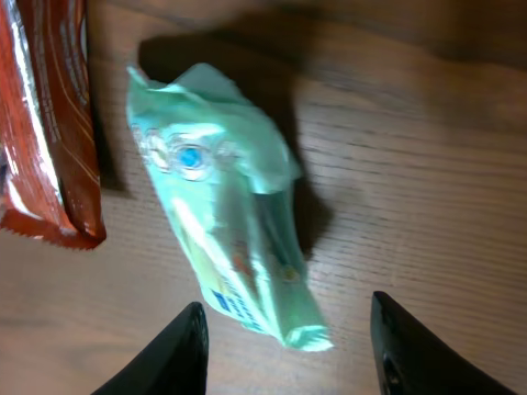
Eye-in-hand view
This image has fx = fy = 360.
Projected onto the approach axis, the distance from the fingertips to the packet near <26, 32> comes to forty-five millimetres.
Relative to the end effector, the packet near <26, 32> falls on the left.
